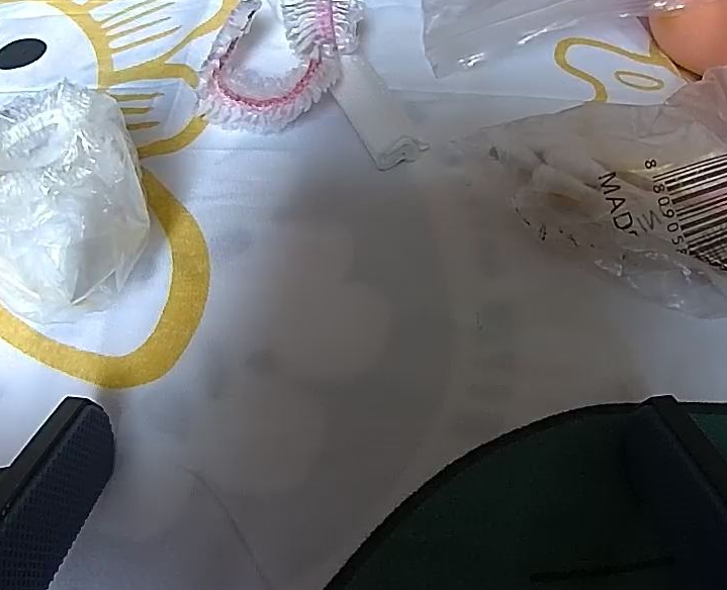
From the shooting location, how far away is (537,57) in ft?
0.559

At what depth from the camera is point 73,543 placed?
9.4cm

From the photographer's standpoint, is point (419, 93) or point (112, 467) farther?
point (419, 93)

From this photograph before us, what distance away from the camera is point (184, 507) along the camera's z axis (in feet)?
0.350

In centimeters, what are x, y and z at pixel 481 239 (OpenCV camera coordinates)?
(2.6, -1.2, 13.6)

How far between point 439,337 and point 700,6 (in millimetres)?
124

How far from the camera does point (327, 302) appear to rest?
128 mm

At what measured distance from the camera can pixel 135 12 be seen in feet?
0.625

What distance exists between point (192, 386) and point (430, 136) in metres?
0.084

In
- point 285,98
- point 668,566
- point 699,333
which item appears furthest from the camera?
point 285,98

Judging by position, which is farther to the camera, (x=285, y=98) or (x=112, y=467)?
(x=285, y=98)

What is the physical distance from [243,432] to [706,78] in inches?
5.20

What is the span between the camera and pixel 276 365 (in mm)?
122

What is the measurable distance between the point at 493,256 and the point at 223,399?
6.4cm

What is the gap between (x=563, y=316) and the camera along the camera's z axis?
0.126 meters

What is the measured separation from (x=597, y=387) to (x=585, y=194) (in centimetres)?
3.9

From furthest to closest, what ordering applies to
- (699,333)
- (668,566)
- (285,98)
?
(285,98)
(699,333)
(668,566)

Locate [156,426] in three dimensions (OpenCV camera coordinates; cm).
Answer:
(-4.0, 2.6, 11.5)

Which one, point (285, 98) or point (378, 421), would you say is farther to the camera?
point (285, 98)

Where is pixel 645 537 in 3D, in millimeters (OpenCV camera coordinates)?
(51, 46, 101)

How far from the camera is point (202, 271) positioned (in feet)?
0.436

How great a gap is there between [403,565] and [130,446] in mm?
55

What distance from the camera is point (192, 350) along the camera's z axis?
123 millimetres
